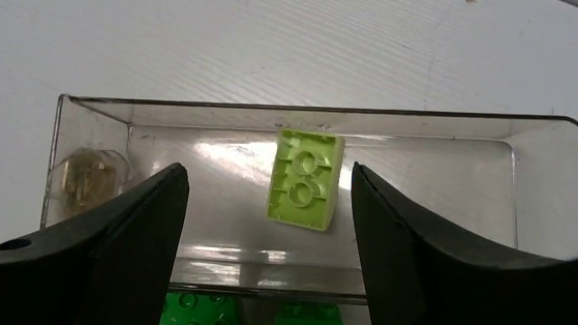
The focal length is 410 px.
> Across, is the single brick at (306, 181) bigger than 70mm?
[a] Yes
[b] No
[b] No
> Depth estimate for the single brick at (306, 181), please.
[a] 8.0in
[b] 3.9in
[a] 8.0in
